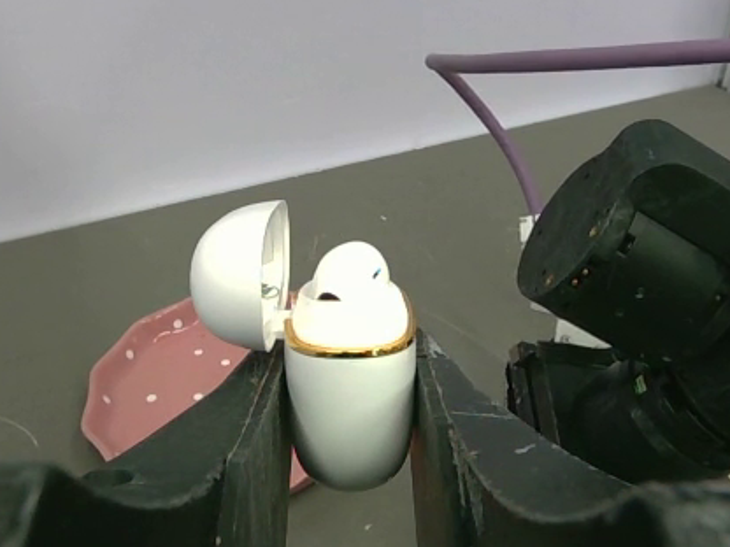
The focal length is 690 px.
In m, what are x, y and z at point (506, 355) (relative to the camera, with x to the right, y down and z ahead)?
(0.102, 0.059, 0.501)

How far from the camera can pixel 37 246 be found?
2.082 ft

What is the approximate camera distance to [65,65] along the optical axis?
61.2 cm

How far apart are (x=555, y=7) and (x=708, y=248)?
673 mm

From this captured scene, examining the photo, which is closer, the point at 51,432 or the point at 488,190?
the point at 51,432

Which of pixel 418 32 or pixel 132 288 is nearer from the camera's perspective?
pixel 132 288

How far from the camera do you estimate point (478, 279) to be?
0.576 m

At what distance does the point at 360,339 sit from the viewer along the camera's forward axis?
0.108 m

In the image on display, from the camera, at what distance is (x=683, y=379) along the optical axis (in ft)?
0.816

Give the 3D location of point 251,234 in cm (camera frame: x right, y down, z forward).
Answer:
(-1.8, -0.6, 11.1)

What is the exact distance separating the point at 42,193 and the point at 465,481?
684mm

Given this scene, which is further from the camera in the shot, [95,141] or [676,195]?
[95,141]

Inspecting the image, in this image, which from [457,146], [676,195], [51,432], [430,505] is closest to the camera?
[430,505]

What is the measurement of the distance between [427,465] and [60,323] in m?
0.504

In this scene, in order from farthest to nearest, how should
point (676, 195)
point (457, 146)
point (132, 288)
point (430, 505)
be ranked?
point (457, 146) → point (132, 288) → point (676, 195) → point (430, 505)

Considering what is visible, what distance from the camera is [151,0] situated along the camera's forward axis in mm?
614

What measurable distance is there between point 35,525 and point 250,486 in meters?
0.046

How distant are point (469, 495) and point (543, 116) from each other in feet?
2.804

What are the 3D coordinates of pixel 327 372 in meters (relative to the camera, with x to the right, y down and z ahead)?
(-0.006, 0.015, 0.107)

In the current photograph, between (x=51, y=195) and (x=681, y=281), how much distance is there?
620 millimetres

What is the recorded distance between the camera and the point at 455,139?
80.0cm

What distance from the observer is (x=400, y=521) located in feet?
1.279

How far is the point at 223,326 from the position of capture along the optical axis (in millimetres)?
110
